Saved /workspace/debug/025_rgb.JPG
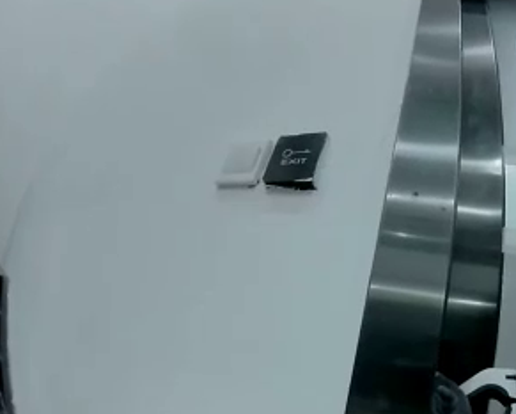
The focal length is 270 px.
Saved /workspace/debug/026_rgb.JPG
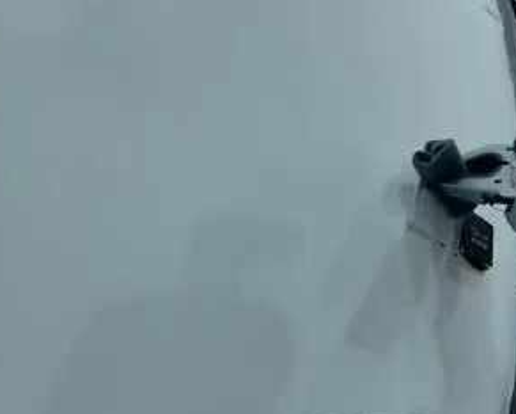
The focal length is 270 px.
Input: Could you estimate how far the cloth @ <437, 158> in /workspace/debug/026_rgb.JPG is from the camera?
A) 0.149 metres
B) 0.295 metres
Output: B
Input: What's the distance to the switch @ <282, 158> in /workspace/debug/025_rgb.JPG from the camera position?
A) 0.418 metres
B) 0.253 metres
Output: A
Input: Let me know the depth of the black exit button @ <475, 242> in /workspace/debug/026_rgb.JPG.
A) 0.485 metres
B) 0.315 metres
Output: B
